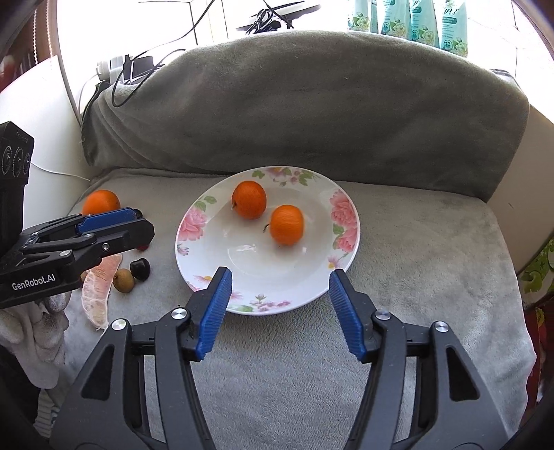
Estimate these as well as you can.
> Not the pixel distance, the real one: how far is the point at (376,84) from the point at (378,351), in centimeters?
Close to 22.7 centimetres.
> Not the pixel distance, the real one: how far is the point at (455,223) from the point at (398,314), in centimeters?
Close to 15.0 centimetres.
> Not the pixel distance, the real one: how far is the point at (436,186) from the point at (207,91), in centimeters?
Close to 32.3 centimetres.
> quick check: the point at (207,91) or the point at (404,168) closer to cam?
I'd say the point at (207,91).
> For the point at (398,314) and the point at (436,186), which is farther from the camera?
That's the point at (436,186).
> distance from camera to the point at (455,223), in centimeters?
The depth is 19.8 centimetres.
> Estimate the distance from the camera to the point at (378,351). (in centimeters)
The camera is 5.8 centimetres from the point at (378,351).
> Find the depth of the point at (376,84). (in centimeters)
Somewhere near 17.2 centimetres.
